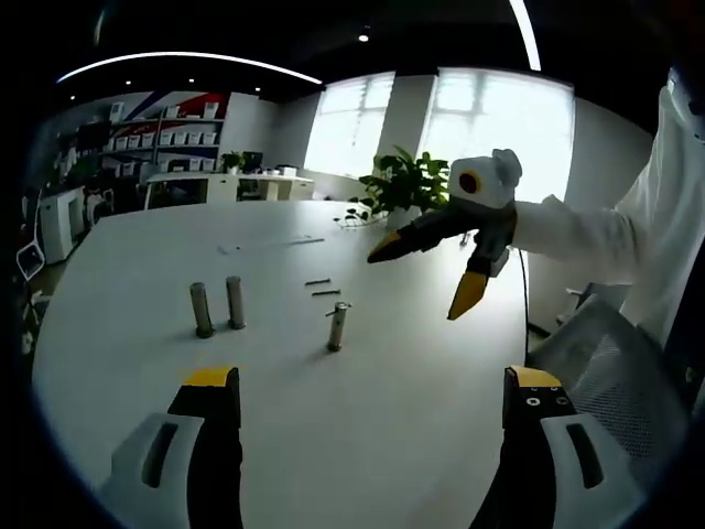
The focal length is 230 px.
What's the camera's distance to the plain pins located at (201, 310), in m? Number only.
0.212
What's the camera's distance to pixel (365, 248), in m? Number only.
0.662
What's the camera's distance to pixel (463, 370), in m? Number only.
0.274
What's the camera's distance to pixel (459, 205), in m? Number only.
0.258
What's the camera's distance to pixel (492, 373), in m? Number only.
0.274
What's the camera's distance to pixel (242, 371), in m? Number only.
0.201
